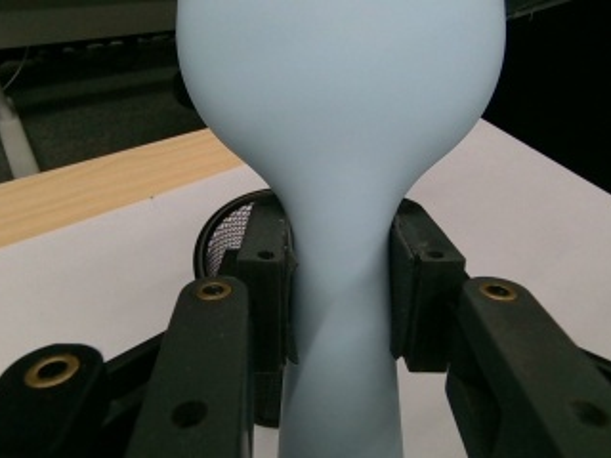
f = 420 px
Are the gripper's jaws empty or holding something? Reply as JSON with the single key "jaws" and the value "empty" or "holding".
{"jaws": "holding"}
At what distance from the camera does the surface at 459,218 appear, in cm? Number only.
37.0
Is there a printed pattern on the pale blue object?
No, the visible surface of the pale blue object is plain.
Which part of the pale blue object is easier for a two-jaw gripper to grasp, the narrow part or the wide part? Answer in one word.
Narrow
